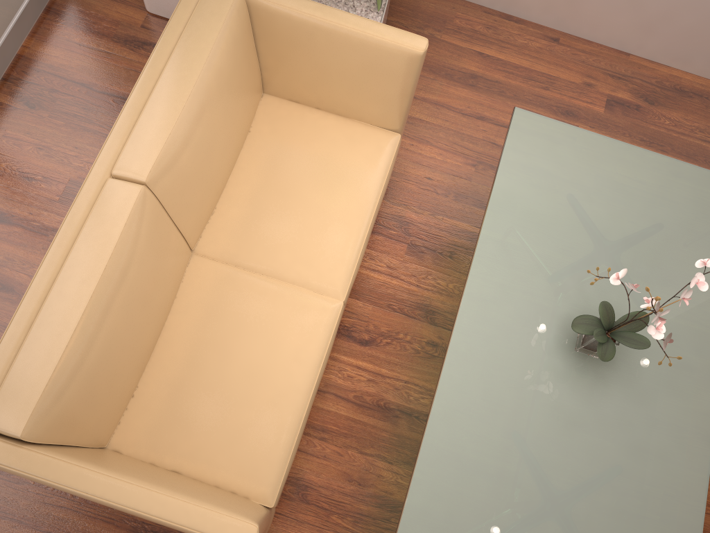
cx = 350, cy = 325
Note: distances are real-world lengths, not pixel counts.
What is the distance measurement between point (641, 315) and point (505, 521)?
777 millimetres

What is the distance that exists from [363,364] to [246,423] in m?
0.69

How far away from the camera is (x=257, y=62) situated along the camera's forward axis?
234 cm

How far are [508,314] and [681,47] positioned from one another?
6.64 feet

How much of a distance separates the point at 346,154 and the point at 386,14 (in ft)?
3.36

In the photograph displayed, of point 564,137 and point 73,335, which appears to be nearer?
point 73,335

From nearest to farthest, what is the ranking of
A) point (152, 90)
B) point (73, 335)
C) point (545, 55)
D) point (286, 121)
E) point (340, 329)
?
point (73, 335) → point (152, 90) → point (286, 121) → point (340, 329) → point (545, 55)

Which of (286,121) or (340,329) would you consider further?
(340,329)

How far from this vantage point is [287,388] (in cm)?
210

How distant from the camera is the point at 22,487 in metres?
2.33

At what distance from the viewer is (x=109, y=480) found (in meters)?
1.61

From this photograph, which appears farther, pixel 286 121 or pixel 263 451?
pixel 286 121

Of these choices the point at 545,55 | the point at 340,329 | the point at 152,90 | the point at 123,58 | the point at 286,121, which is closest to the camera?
the point at 152,90

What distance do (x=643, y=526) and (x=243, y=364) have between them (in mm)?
1396

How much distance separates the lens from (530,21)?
322 centimetres

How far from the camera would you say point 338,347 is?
2.60 m

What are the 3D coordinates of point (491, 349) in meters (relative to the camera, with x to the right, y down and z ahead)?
(0.48, 0.08, 2.06)

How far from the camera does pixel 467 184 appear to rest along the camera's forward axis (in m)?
2.89

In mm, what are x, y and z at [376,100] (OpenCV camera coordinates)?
(99, -869, 2357)

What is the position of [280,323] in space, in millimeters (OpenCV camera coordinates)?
(-249, -10, 2172)

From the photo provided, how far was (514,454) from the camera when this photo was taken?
196 centimetres

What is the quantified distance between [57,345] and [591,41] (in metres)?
3.01

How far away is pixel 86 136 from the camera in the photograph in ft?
9.17
